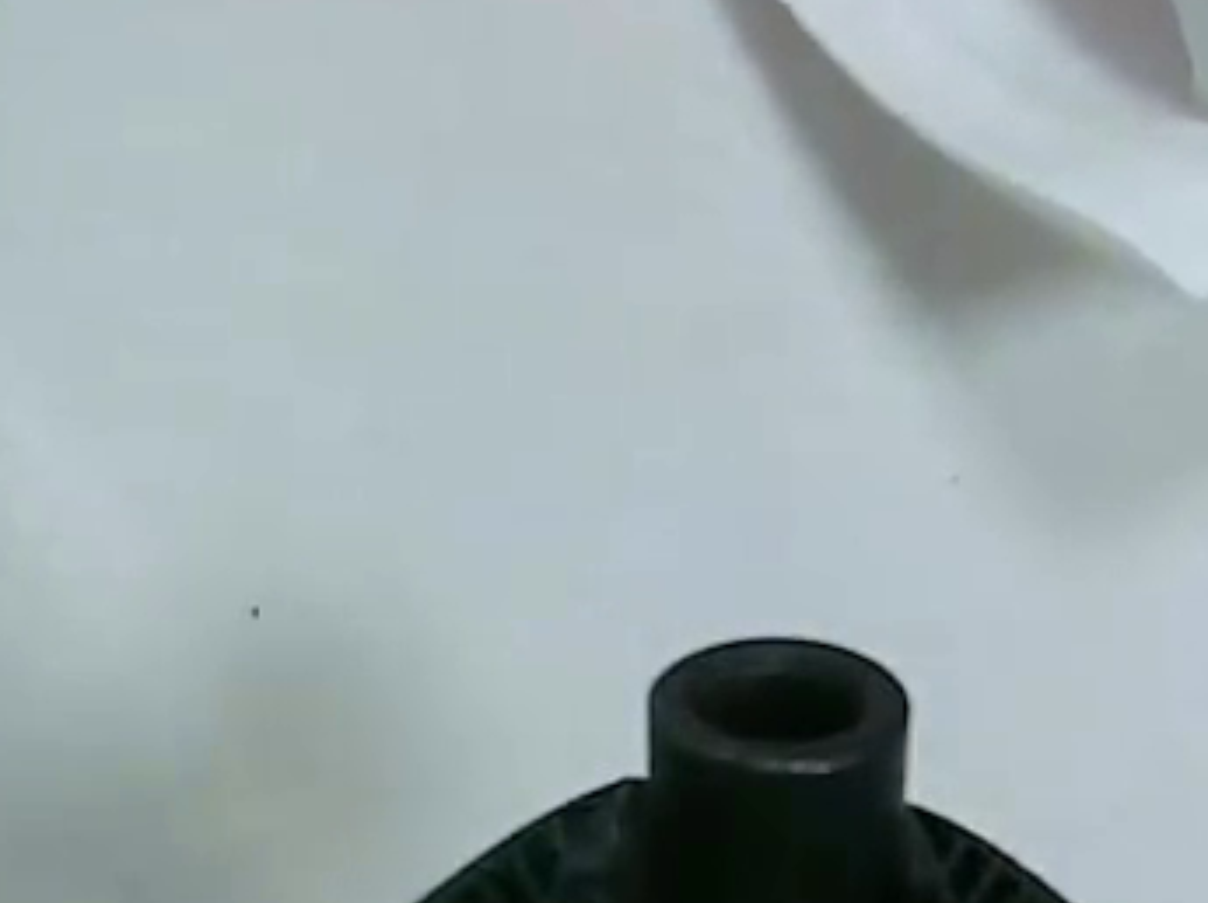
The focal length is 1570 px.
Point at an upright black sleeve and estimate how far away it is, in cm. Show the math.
Position in the image: (775, 834)
Edge pixels: (644, 893), (913, 902)
Size in the image = sqrt((913 - 644)**2 + (902 - 893)**2) = 269 px
Physical size ~ 2.2 cm
Depth = focal length * physical size / size in the image = 1570 * 2.2 / 269 = 12.8 cm
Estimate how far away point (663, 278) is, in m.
0.192
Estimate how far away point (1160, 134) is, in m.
0.186
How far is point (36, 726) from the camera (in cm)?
18.6
